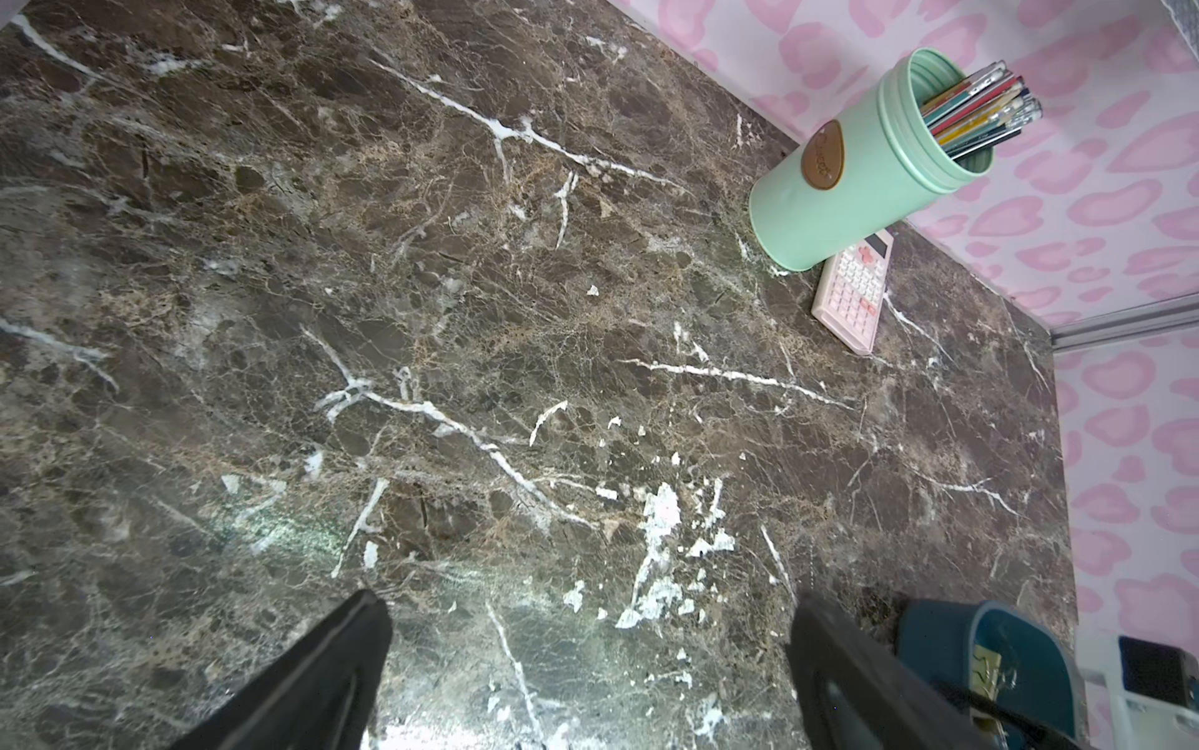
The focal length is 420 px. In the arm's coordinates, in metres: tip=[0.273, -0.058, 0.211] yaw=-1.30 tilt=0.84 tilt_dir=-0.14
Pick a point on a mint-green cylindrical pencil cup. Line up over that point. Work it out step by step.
Mint-green cylindrical pencil cup: at (844, 189)
Going straight down, the gripper lands at: (461, 542)
Offset right in the picture ≈ 0.279 m
Offset up in the picture ≈ 0.258 m
Picture right, in the arm's axes = (cos(yaw), sin(yaw)) = (cos(-1.30), sin(-1.30)) = (0.267, -0.964)
Picture up, in the arm's axes = (-sin(yaw), cos(yaw)) = (0.964, 0.267)
Move = offset right × picture right + offset up × picture up = 0.279 × (0.267, -0.964) + 0.258 × (0.964, 0.267) = (0.323, -0.200) m
New position = tip + move = (0.273, -0.058) + (0.323, -0.200) = (0.596, -0.258) m
Distance to move = √(0.323² + (-0.200)²) = 0.380 m
Lined up before the move (within 0.02 m)? 0.380 ≥ 0.02, so no
